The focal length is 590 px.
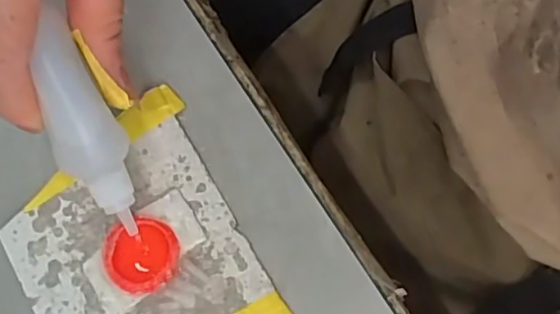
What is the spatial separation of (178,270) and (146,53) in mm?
99

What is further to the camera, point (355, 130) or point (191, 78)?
point (355, 130)

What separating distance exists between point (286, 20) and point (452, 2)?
24.4 centimetres

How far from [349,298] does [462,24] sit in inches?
5.04

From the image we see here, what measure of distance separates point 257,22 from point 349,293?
11.77 inches

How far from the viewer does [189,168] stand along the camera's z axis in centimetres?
25.0

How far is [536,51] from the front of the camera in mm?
220

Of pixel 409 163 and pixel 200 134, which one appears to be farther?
pixel 409 163

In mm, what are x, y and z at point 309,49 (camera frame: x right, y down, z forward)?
(23, -84, 458)

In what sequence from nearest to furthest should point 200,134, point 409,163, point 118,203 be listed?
point 118,203 → point 200,134 → point 409,163

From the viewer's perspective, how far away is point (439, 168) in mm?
361

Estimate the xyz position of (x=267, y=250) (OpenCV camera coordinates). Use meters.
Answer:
(-0.005, 0.039, 0.243)

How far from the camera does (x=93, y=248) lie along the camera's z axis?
0.24 meters

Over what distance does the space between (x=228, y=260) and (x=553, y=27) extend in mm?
150

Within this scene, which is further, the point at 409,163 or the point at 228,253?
the point at 409,163

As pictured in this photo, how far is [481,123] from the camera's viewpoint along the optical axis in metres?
0.28

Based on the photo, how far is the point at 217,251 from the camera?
0.794 ft

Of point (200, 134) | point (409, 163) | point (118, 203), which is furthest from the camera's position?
point (409, 163)

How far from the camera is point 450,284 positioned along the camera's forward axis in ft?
1.25

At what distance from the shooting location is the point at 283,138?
260 millimetres

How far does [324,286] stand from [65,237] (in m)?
0.11

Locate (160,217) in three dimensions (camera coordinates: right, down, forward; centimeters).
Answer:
(-4.9, 2.5, 24.4)

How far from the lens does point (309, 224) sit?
0.25 meters
